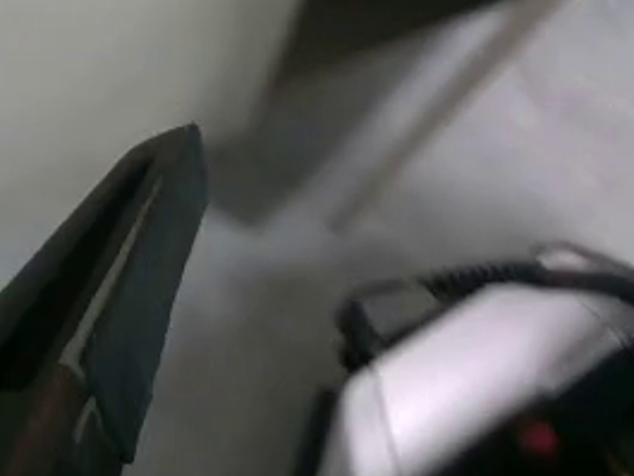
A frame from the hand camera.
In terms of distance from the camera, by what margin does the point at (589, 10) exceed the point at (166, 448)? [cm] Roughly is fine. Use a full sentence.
Relative to the point at (166, 448), the point at (589, 10) is further back by 24cm.

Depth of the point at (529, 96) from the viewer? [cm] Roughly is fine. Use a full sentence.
From the viewpoint of this photo, the point at (529, 96) is 93cm away.

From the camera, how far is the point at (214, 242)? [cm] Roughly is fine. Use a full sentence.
The depth of the point at (214, 242) is 80cm.

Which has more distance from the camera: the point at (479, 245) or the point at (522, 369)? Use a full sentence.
Between the point at (522, 369) and the point at (479, 245), the object deeper in the scene is the point at (479, 245).

